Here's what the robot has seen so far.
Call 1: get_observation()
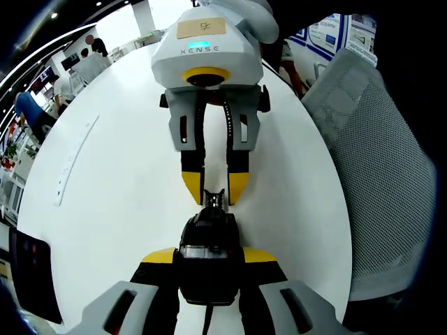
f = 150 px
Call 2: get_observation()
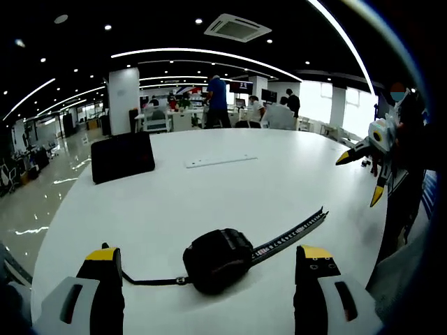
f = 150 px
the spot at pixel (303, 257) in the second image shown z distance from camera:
7.9 cm
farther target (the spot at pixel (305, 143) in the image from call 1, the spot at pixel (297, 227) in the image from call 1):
the spot at pixel (305, 143) in the image from call 1
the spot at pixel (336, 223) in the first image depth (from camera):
15.6 cm
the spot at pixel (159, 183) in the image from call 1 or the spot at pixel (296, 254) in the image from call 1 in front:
the spot at pixel (296, 254) in the image from call 1
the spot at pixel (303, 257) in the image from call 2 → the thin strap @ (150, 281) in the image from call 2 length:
20.1 cm
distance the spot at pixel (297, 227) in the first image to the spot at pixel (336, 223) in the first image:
7.0 cm
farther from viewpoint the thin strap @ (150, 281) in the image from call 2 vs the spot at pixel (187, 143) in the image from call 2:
the spot at pixel (187, 143) in the image from call 2
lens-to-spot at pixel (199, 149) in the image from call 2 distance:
63.8 cm
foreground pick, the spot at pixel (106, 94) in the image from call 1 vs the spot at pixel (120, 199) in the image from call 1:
the spot at pixel (120, 199) in the image from call 1
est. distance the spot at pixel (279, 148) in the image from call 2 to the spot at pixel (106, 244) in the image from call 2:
80.0 cm
